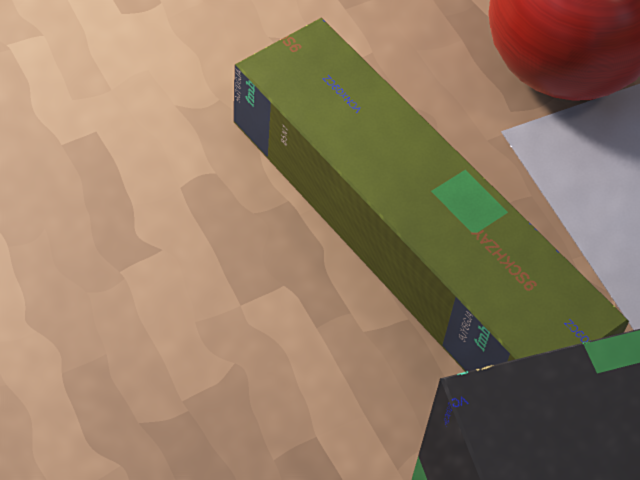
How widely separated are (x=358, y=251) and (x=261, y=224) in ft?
0.134

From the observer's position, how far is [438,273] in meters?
0.514

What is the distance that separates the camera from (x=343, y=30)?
628mm

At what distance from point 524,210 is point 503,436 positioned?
0.242m

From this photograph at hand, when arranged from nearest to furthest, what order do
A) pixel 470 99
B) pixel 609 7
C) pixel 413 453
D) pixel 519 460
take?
pixel 519 460 → pixel 413 453 → pixel 609 7 → pixel 470 99

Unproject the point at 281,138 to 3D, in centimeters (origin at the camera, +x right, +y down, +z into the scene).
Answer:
(-1.5, -4.0, 56.3)

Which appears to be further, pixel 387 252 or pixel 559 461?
pixel 387 252

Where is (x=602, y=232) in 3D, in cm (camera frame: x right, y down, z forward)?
(11.4, -0.3, 57.5)

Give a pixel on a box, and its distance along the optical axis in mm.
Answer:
[413,205], 530 mm

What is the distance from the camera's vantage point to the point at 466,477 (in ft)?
1.156

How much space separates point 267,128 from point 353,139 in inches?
1.64

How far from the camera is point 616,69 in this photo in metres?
0.572

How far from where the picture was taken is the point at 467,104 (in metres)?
0.609

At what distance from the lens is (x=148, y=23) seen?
2.042 ft

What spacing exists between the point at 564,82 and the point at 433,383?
0.454ft

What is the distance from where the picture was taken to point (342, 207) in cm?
54.9

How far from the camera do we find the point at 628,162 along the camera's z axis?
59.6 cm
